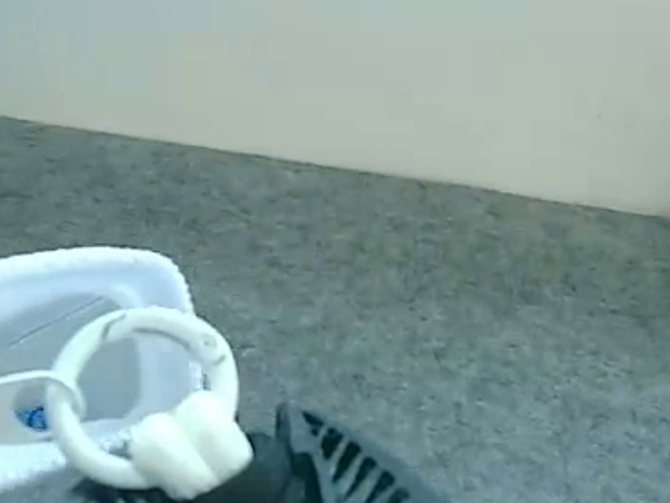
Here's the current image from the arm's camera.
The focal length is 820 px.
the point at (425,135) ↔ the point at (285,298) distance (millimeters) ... 163
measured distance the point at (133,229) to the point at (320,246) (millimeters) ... 95
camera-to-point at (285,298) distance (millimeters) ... 387
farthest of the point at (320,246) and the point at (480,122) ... point at (480,122)
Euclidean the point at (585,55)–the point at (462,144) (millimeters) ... 85
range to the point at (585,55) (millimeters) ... 468
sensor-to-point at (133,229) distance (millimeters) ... 401
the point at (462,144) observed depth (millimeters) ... 502
